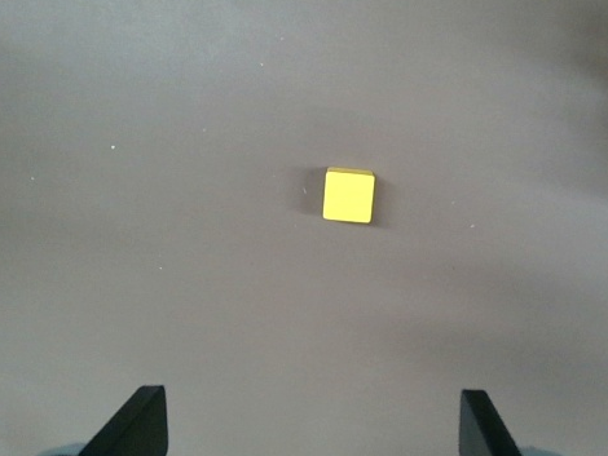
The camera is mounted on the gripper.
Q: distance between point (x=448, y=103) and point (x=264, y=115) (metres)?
about 0.198 m

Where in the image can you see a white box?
can't see any white box

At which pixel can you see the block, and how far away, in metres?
(x=351, y=195), 0.527 m

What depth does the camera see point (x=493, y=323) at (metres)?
about 0.571 m

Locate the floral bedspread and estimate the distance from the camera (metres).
can't see any floral bedspread

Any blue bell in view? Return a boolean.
false

